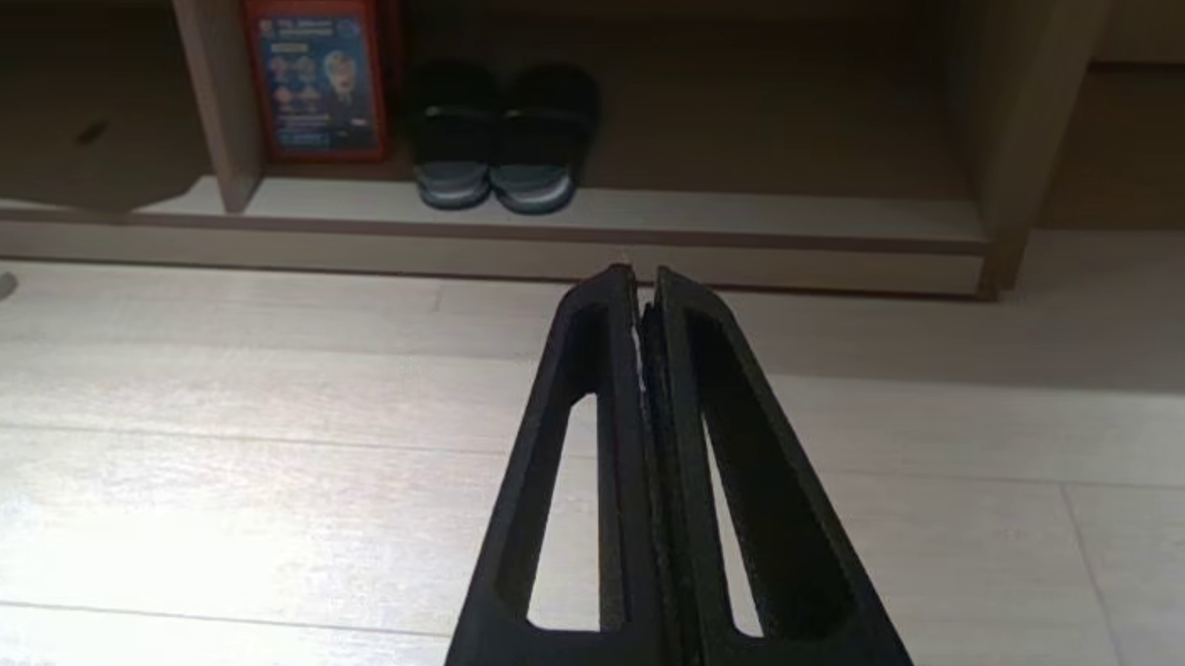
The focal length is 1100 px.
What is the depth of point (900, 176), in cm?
120.5
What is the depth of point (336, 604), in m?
0.893
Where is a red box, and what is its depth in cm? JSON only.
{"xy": [305, 12], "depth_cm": 113.0}
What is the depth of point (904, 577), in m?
0.905
